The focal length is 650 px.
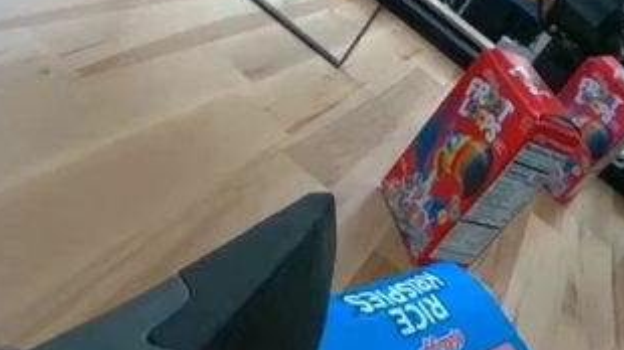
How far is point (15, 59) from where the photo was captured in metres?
0.36

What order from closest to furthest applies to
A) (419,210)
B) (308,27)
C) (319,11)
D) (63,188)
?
(63,188) → (419,210) → (308,27) → (319,11)

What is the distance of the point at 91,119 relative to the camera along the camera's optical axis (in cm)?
35.3

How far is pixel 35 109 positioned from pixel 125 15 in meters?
0.12

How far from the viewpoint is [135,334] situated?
2.63 inches

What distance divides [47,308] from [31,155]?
0.265 feet

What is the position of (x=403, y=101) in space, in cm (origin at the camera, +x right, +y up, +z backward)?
(8.2, 6.5, -57.3)

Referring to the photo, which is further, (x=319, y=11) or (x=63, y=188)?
(x=319, y=11)

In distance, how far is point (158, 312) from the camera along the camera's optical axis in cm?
7.1

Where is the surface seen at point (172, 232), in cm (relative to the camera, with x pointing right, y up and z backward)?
(-6.2, -2.6, -32.3)

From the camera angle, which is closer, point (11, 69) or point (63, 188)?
point (63, 188)

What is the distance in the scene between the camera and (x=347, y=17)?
65.5cm

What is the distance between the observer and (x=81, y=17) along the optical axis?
1.356 ft

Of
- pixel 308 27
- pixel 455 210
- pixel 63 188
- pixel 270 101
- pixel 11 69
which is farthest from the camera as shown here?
pixel 308 27

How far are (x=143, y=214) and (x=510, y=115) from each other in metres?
0.20

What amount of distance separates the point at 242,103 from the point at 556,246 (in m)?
0.28

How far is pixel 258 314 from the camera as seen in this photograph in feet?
0.25

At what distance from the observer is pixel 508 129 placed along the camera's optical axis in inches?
13.91

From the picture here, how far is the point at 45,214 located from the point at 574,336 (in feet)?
1.08

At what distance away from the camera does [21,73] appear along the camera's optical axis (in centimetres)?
35.2

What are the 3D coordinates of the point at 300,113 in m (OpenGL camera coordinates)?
(-0.006, 0.043, -0.465)

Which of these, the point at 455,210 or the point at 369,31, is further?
the point at 369,31

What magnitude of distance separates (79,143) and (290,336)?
272mm
